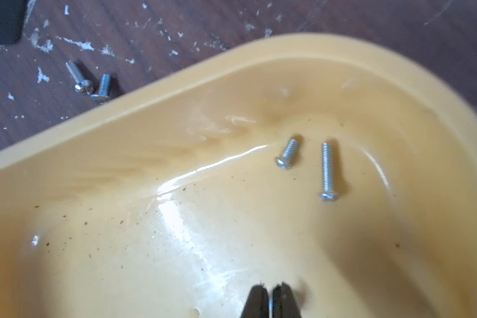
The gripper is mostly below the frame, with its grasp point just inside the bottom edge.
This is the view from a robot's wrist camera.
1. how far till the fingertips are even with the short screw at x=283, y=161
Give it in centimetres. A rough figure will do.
Roughly 5 centimetres.
